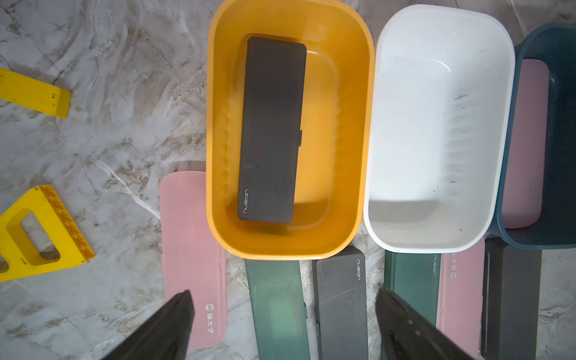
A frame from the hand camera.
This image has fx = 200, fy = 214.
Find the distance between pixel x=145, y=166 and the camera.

25.1 cm

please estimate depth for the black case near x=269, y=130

23.1 cm

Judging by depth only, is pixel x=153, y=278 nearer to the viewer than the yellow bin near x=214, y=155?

nope

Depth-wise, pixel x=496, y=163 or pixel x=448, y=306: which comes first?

pixel x=496, y=163

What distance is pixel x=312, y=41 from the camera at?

24.3 cm

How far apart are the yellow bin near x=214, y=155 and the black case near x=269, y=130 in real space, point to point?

6.7 cm

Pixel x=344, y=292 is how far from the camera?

26.8 cm

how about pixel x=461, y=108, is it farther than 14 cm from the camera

yep

